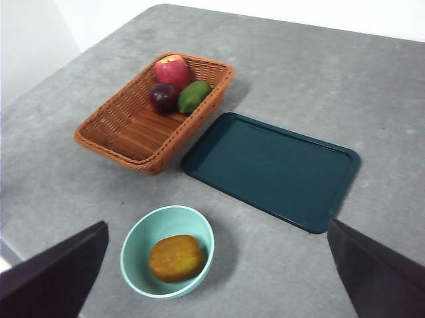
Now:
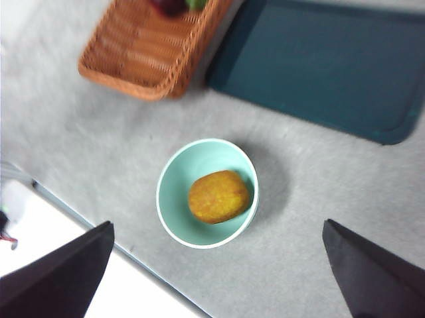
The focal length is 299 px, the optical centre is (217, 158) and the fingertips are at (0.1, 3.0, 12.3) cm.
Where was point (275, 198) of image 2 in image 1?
[224, 267]
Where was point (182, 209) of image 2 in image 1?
[141, 267]
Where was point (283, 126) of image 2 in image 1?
[237, 209]
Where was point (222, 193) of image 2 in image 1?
[182, 252]
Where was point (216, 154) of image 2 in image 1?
[181, 220]
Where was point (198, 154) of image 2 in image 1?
[166, 218]
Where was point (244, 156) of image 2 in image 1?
[206, 223]
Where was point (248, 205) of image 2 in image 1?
[201, 269]
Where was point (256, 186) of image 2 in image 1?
[210, 253]
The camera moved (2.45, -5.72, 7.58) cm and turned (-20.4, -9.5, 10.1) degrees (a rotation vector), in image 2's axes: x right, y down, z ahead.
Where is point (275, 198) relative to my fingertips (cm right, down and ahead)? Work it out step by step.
In image 1: (224, 267)
Lens distortion: small
With the camera's turn undone = (224, 267) rotated by (20.4, 9.5, -10.1) degrees = (282, 150)
Shift in y = 150 - 198 = -48 px
Pixels from centre = 150 - 158 = -8 px
Depth = (focal length * move down - pixels from centre * move ahead) / shift = (299 * (-5.72) - (-8) * 7.58) / (-48) = (-1710.28 - (-60.64)) / (-48) = -1649.64 / (-48) = 34.4 cm
Right of the camera = (x - centre x) * depth / focal length = (275 - 217) * 34.4 / 299 = 6.7 cm
Down from the camera = (y - centre y) * depth / focal length = (198 - 158) * 34.4 / 299 = 4.6 cm
From the fingertips = (right, down, depth) - fingertips = (6.7, 4.6, 34.4) - (0.1, 3.0, 12.3) = (6.6, 1.6, 22.1) cm
Between the fingers? no
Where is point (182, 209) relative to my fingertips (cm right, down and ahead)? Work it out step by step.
In image 1: (141, 267)
Lens distortion: small
With the camera's turn undone = (141, 267) rotated by (20.4, 9.5, -10.1) degrees = (205, 161)
Shift in y = 161 - 209 = -48 px
Pixels from centre = 161 - 158 = 3 px
Depth = (focal length * move down - pixels from centre * move ahead) / shift = (299 * (-5.72) - 3 * 7.58) / (-48) = (-1710.28 - 22.74) / (-48) = -1733.02 / (-48) = 36.1 cm
Right of the camera = (x - centre x) * depth / focal length = (182 - 217) * 36.1 / 299 = -4.2 cm
Down from the camera = (y - centre y) * depth / focal length = (209 - 158) * 36.1 / 299 = 6.2 cm
From the fingertips = (right, down, depth) - fingertips = (-4.2, 6.2, 36.1) - (0.1, 3.0, 12.3) = (-4.3, 3.2, 23.8) cm
Between the fingers? no
